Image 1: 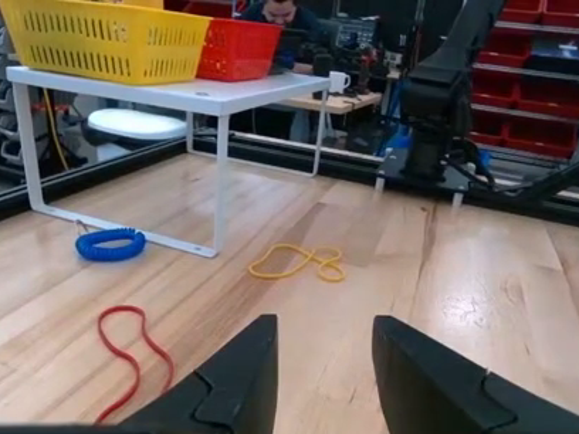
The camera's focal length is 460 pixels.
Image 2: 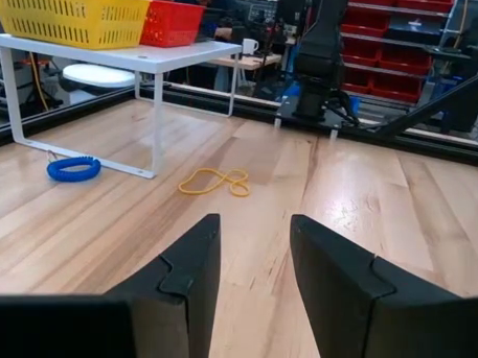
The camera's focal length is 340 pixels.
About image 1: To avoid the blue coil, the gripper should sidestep right.
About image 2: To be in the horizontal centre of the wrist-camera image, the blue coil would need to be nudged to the right.
